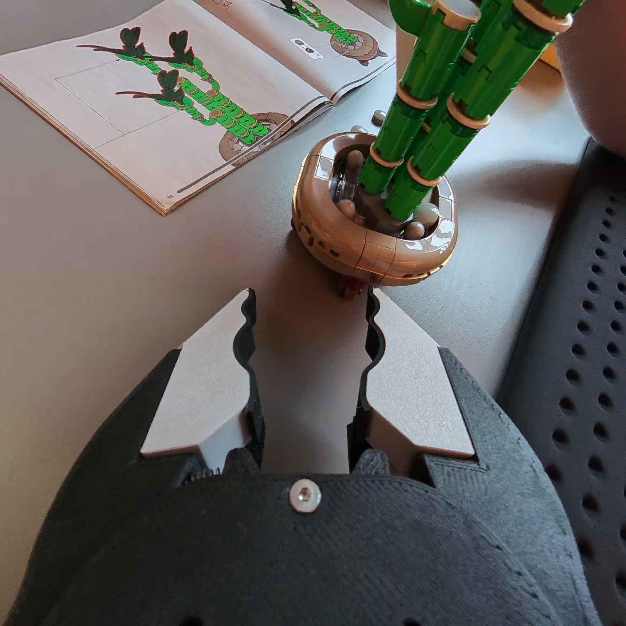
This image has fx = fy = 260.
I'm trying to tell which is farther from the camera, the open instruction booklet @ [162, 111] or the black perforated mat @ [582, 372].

The open instruction booklet.

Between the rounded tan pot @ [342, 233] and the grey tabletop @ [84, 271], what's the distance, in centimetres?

Roughly 14.7 cm.

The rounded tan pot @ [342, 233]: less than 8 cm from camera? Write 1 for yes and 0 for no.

0

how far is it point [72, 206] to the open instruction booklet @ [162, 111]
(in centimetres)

Roughly 10.5 cm.

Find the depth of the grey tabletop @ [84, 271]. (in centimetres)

Roughly 15.0 cm.

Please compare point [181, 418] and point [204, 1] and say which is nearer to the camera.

Point [181, 418].

